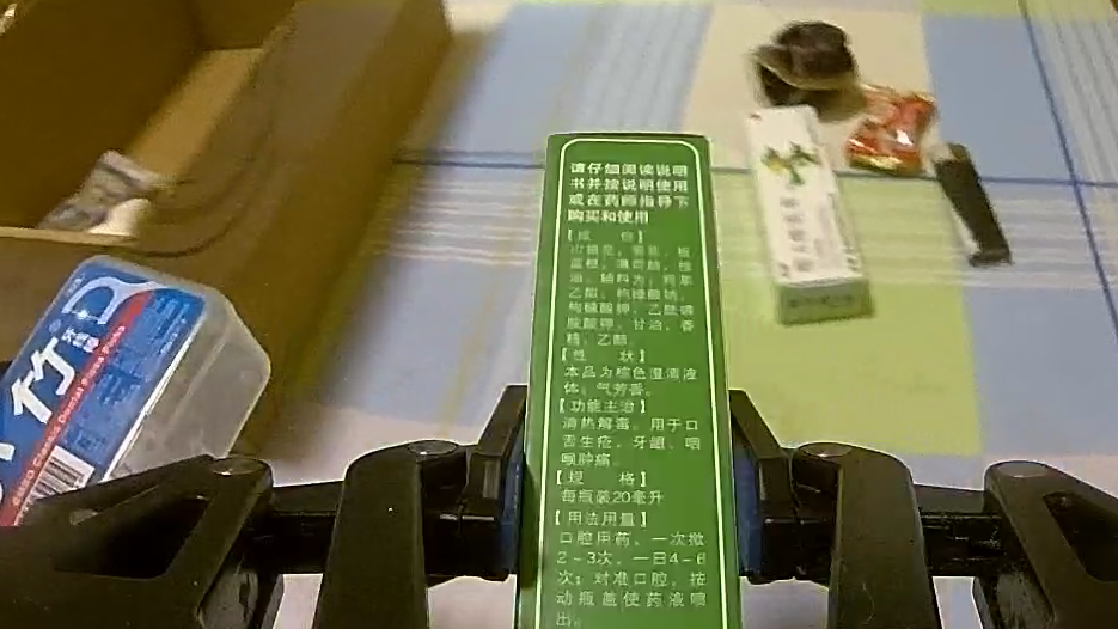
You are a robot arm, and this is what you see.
Query: open gripper how much for the white toothpaste carton?
Result: 4.2 centimetres
Query: Find the real distance, not the image one, between the red sachet at (891, 128) and the floss box at (101, 396).
Result: 41.9 centimetres
Query: Say how far the black lighter at (975, 207) is from the checked tablecloth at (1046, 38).
Result: 20.2 centimetres
Query: What distance is the floss box from the camera at?
Result: 17.3 centimetres
